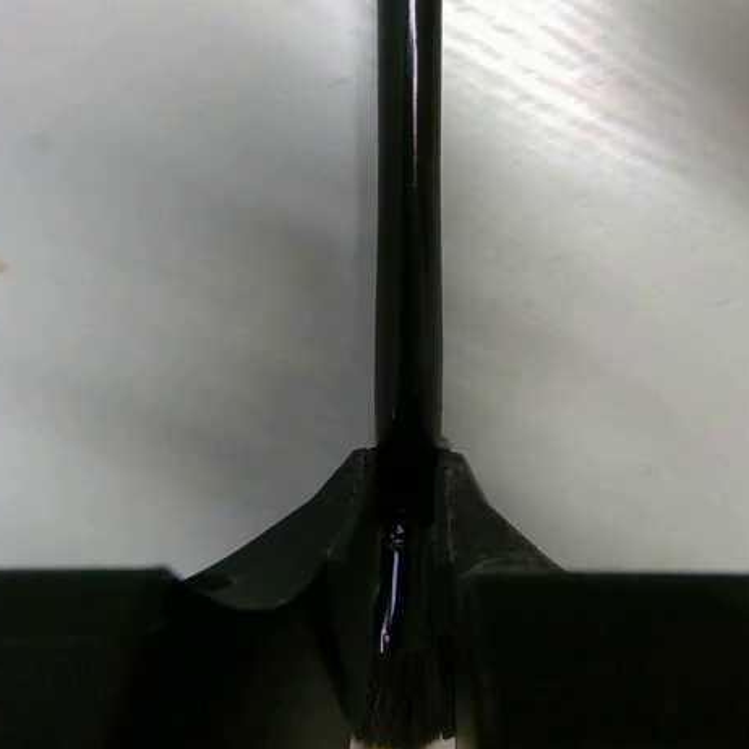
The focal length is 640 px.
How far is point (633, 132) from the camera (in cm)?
12.7
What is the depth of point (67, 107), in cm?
12.3
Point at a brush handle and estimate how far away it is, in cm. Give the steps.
Location: (417, 89)
Edge pixels: (378, 227), (438, 227)
Size in pixels = 438 - 378 = 60 px
Physical size ≈ 1.2 cm
Distance = focal length * physical size / size in pixels = 640 * 1.2 / 60 = 12.8 cm
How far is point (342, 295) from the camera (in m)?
0.140
